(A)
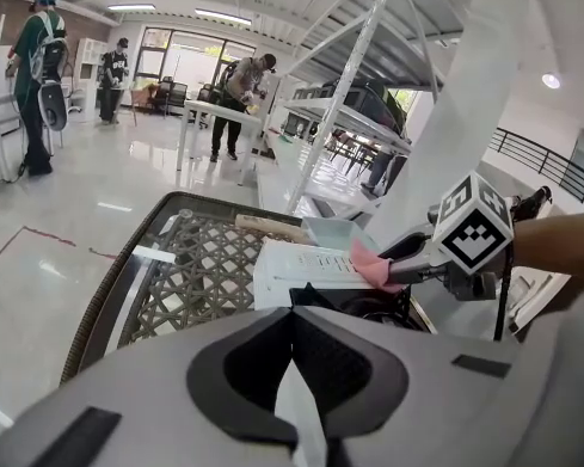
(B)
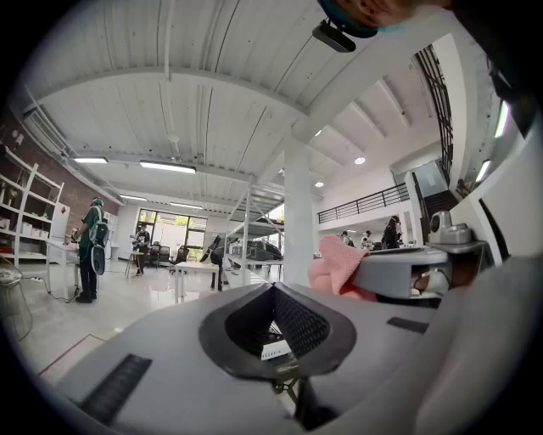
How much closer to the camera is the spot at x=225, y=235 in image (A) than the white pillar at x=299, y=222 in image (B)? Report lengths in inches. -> 37.2 inches
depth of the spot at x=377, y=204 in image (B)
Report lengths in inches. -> 190.3 inches
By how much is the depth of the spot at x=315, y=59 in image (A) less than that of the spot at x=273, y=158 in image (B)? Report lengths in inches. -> 44.8 inches
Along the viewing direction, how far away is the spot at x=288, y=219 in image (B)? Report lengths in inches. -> 55.1 inches
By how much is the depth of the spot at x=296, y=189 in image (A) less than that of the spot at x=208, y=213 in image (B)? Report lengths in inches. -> 165.3 inches
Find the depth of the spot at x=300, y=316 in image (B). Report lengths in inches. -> 2.7 inches
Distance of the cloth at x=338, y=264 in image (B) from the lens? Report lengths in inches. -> 4.2 inches
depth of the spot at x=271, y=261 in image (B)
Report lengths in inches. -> 54.2 inches
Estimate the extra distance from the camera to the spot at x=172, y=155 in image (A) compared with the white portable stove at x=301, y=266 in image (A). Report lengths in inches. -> 67.7 inches
